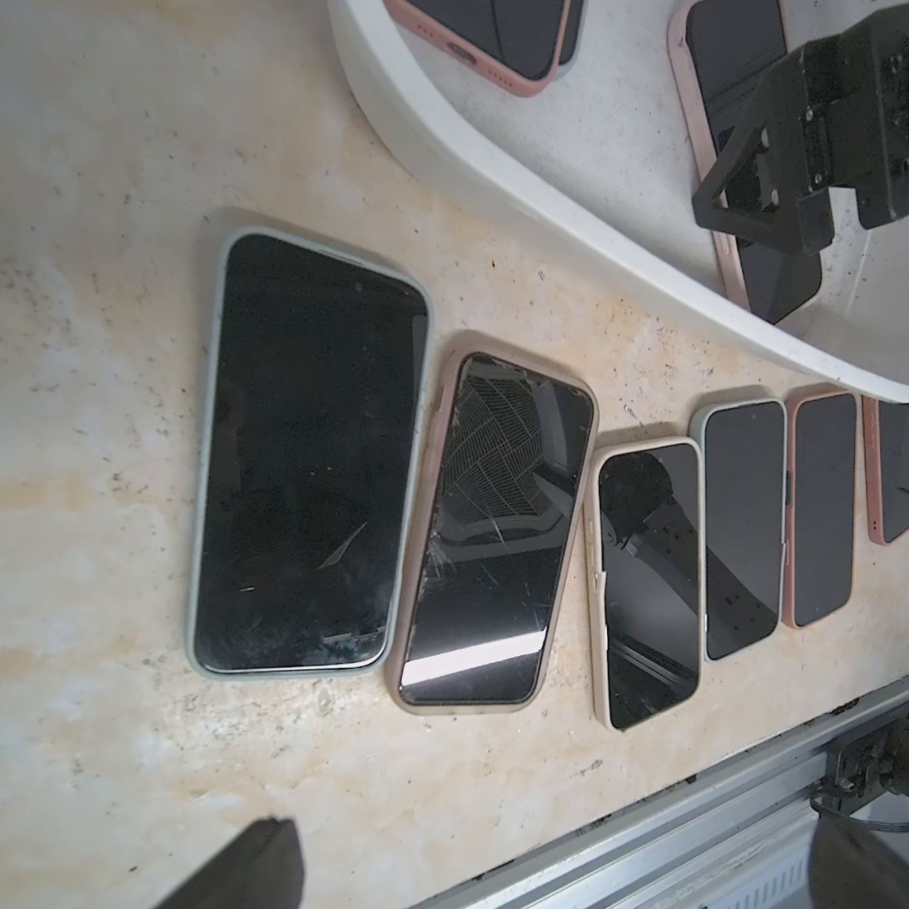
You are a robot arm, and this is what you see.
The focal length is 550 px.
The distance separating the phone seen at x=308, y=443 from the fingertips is 0.160 meters.
